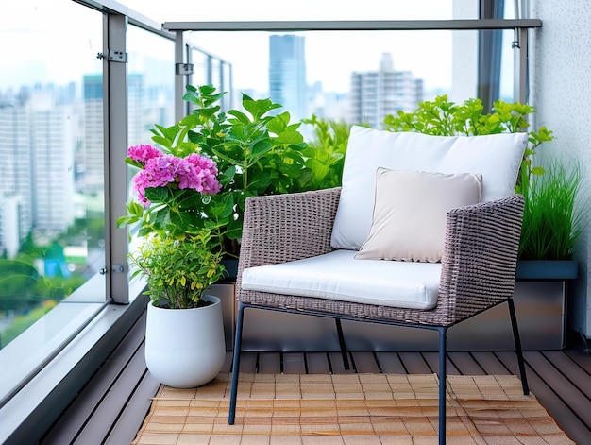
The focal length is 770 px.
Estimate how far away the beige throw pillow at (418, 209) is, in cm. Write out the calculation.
Endpoints: (356, 257), (481, 175)
Real size: about 45.5 cm
Size in pixels = sqrt((481 - 356)^2 + (257 - 175)^2) = 149 px
Depth = focal length * real size / size in pixels = 770 * 45.5 / 149 = 235.1 cm
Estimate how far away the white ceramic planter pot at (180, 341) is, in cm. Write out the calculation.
Endpoints: (204, 295), (204, 384)
Real size: about 27.1 cm
Size in pixels = 384 - 295 = 89 px
Depth = focal length * real size / size in pixels = 770 * 27.1 / 89 = 234.5 cm
